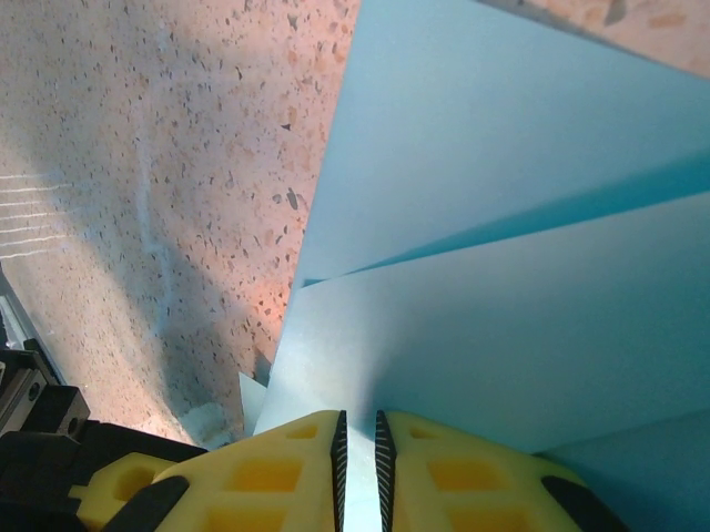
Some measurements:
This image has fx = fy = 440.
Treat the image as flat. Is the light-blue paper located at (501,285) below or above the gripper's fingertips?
above

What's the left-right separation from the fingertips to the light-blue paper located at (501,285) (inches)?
0.8 right

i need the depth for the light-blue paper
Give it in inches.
2.7

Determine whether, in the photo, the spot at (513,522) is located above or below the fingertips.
below

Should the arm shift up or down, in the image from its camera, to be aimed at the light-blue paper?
up

